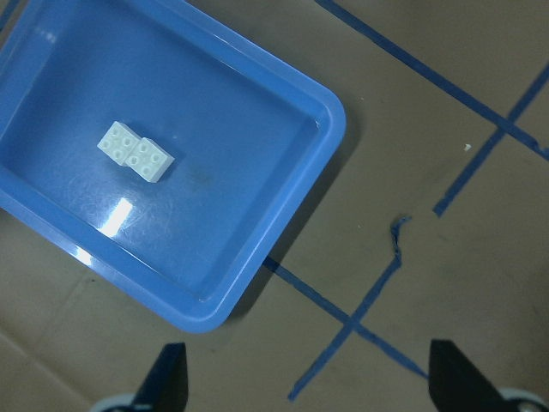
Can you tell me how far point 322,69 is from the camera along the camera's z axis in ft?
1.27

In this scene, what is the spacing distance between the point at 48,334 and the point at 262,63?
36.3 cm

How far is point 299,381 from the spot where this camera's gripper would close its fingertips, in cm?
26.6

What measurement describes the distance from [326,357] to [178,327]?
0.484ft

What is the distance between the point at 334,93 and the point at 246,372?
0.959 ft

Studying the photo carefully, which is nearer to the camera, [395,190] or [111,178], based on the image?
[395,190]

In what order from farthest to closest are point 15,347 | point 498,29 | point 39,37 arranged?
point 15,347 → point 39,37 → point 498,29

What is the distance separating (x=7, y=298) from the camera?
0.43m

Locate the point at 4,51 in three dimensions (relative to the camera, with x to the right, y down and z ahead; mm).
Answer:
(-272, -151, 390)

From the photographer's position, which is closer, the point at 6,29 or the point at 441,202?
the point at 441,202

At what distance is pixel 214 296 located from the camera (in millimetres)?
397

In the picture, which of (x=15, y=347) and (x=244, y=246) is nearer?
(x=244, y=246)

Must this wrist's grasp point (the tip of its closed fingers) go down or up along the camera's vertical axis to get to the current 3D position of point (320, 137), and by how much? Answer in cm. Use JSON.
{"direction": "up", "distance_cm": 12.1}

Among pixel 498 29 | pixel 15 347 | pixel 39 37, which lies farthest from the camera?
pixel 15 347

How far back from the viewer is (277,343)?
0.40 metres

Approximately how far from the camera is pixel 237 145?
0.40m

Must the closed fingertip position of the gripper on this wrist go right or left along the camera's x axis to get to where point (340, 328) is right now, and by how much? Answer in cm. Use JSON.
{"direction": "right", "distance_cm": 5.0}

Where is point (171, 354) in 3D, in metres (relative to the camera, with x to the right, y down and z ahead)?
(-0.036, 0.051, 0.133)

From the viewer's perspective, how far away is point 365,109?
0.38m

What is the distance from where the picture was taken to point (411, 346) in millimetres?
384

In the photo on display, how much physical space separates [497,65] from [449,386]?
33.8cm

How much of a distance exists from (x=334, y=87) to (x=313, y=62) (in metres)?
0.03

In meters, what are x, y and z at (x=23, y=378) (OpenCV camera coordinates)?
(-0.281, 0.193, 0.431)

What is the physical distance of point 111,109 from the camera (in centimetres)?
41.1

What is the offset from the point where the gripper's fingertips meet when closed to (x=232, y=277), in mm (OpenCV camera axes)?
(-55, 11, 219)

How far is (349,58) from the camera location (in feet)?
1.26

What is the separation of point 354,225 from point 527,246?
0.16m
